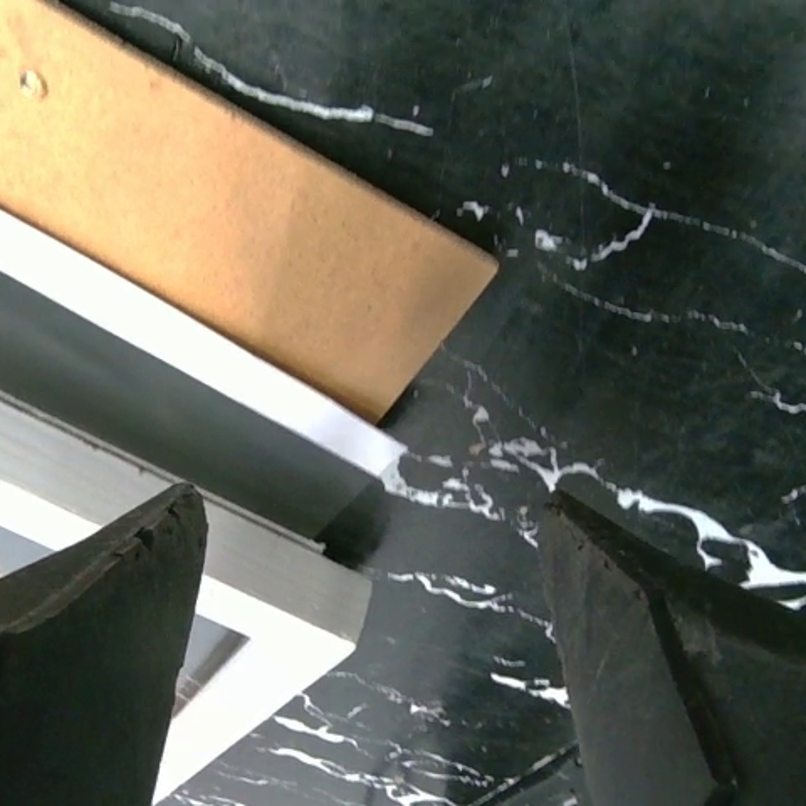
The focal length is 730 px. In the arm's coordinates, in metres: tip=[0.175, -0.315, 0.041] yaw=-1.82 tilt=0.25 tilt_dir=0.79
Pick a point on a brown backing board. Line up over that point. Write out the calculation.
Brown backing board: at (120, 158)
Going straight down, the gripper lands at: (384, 446)
Gap right in the picture ≈ -0.048 m
Gap up in the picture ≈ 0.060 m
Picture right, in the arm's axes = (cos(yaw), sin(yaw)) = (cos(-1.82), sin(-1.82)) = (-0.247, -0.969)
Picture up, in the arm's axes = (-sin(yaw), cos(yaw)) = (0.969, -0.247)
Move = gap right × picture right + gap up × picture up = -0.048 × (-0.247, -0.969) + 0.060 × (0.969, -0.247) = (0.070, 0.032) m
New position = tip + move = (0.175, -0.315) + (0.070, 0.032) = (0.245, -0.283) m
Distance to move = √(0.070² + 0.032²) = 0.077 m
Lined up to begin with (within 0.02 m)? 0.077 ≥ 0.02, so no
